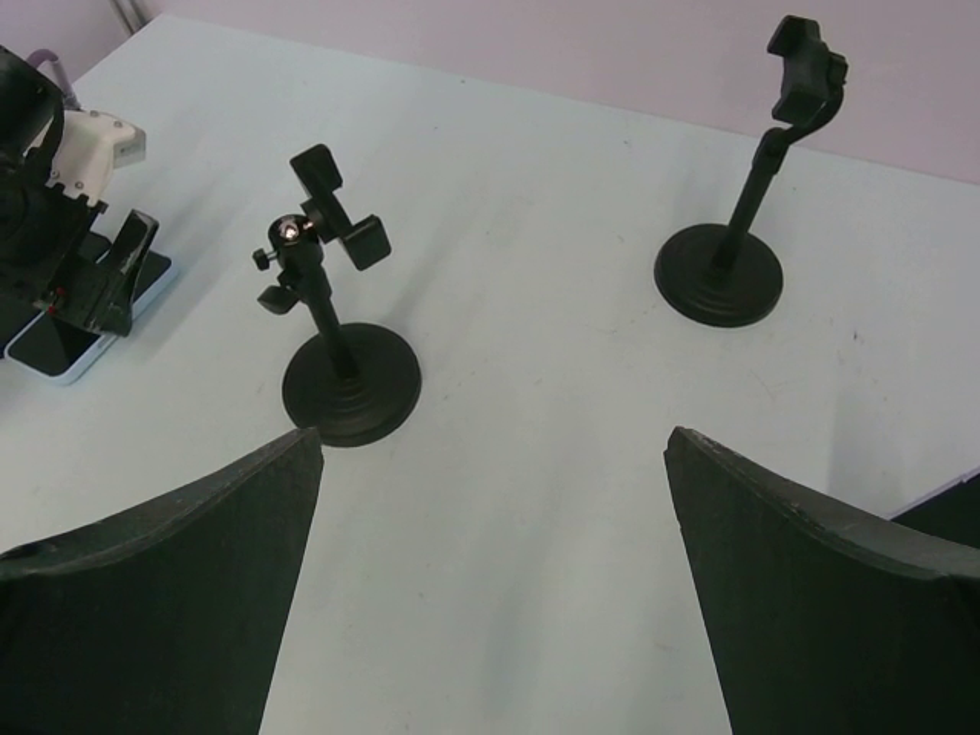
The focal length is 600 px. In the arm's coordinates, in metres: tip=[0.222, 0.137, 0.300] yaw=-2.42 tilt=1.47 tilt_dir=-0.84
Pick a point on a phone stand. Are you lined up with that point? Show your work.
Phone stand: pixel (715, 271)
Spot straight below the gripper: (516, 642)
Error right in the image ≈ 0.182 m
Error up in the image ≈ 0.298 m
Image right, in the arm's axes = (cos(yaw), sin(yaw)) = (cos(-2.42), sin(-2.42)) = (-0.751, -0.661)
Image up, in the arm's axes = (-sin(yaw), cos(yaw)) = (0.661, -0.751)
Move = error right × image right + error up × image up = 0.182 × (-0.751, -0.661) + 0.298 × (0.661, -0.751) = (0.060, -0.344) m
Target = tip + move = (0.222, 0.137) + (0.060, -0.344) = (0.282, -0.207) m
Length of the move = √(0.060² + (-0.344)²) = 0.349 m
Lined up (within 0.02 m)? 0.349 ≥ 0.02, so no
